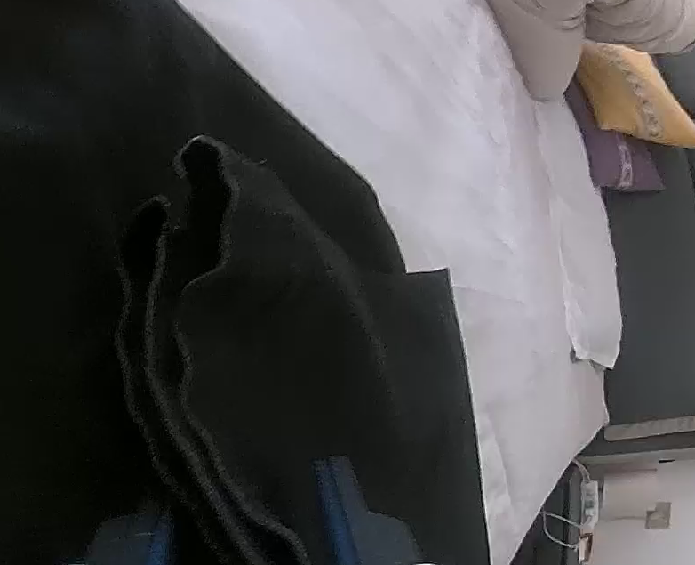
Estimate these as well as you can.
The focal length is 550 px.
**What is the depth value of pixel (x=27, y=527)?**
104 mm

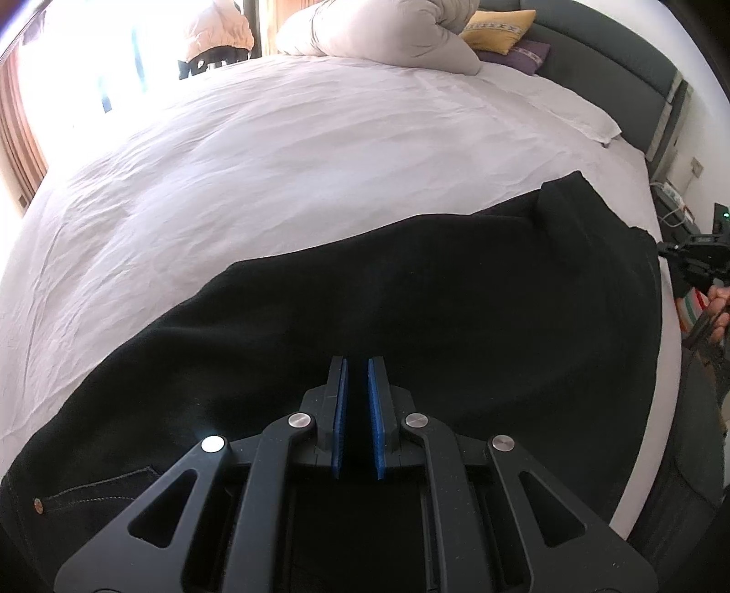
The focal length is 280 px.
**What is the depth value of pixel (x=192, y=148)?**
282 mm

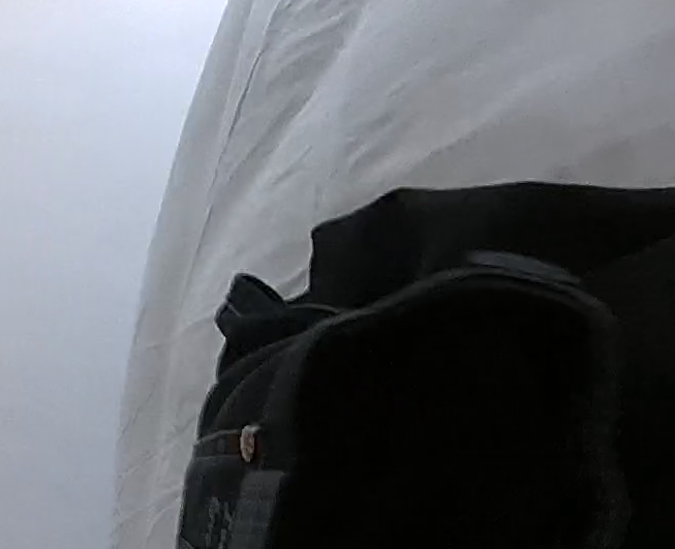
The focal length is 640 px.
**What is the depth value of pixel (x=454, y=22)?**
284 mm

